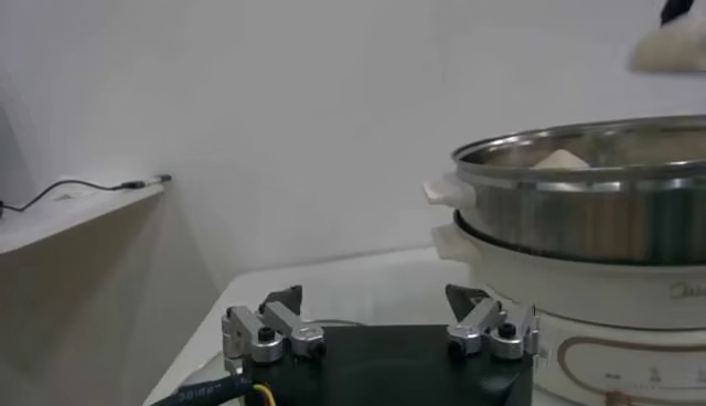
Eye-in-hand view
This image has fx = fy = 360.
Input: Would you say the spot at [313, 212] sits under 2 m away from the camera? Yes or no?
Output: Yes
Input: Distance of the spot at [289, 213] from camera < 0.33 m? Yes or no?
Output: No
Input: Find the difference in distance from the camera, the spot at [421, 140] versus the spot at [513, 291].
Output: 0.350 m
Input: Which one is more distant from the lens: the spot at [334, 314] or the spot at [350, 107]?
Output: The spot at [350, 107]
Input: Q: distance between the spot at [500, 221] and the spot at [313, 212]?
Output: 0.447 m
